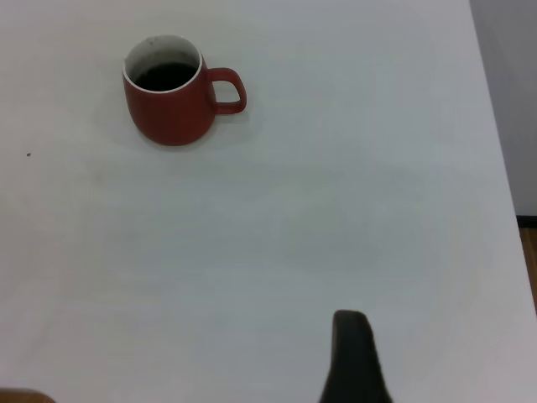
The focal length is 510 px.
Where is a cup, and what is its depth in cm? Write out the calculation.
Position in the image: (172, 108)
Opposite edges: (147, 37), (206, 131)
Size in pixels = √((206 − 147)² + (131 − 37)²) = 111 px
Physical size ≈ 11.5 cm
Distance from the camera = focal length × physical size / size in pixels = 510 × 11.5 / 111 = 52.8 cm
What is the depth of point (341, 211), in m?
0.538
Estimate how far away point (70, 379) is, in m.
0.449
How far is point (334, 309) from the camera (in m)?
0.486
